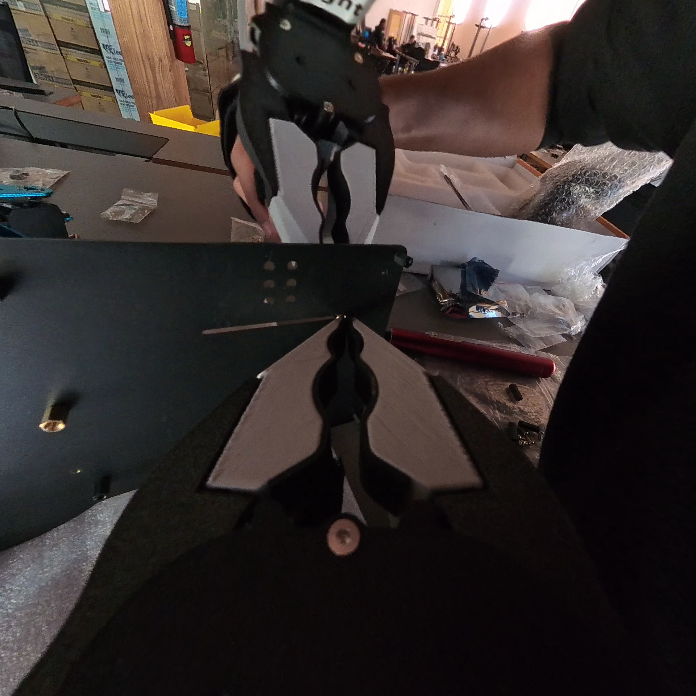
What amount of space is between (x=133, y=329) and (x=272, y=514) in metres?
0.096

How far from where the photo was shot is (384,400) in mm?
86

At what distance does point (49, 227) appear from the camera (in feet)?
0.815

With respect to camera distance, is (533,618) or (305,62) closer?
(533,618)

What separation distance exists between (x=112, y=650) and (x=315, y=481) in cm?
4.1

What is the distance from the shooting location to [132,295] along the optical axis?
10.6cm

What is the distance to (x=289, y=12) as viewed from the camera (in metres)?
0.154

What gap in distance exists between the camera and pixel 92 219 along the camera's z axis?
0.317m

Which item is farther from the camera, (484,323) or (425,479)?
(484,323)

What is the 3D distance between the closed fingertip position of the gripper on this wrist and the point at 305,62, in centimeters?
14.1

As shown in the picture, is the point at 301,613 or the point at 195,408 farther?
the point at 195,408

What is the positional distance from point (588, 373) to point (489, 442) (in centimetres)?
11.7

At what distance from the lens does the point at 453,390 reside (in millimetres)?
90

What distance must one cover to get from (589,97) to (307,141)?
0.254 metres

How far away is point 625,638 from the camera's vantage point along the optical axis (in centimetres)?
4.4

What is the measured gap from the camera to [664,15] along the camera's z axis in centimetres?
19.1

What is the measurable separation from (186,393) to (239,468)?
92 mm

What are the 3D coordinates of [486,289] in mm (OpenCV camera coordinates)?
(158, -66, 332)

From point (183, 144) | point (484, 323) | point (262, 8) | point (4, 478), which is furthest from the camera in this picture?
point (262, 8)

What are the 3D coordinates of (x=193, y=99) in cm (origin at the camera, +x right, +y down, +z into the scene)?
(-159.3, -255.8, 300.1)

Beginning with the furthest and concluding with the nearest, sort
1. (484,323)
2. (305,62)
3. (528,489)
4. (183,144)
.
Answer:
1. (183,144)
2. (484,323)
3. (305,62)
4. (528,489)

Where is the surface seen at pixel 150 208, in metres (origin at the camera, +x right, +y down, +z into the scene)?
(-0.236, -0.166, 0.349)

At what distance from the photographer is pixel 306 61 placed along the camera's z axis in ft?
0.514

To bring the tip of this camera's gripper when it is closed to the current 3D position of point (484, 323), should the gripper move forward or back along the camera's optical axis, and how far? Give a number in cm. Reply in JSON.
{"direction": "forward", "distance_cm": 17.6}

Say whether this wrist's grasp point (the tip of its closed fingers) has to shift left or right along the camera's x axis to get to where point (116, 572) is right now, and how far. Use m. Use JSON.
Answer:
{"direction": "left", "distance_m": 0.040}

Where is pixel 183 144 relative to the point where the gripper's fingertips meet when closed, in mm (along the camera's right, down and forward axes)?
(-282, -335, 348)

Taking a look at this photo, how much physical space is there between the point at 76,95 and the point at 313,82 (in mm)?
2207
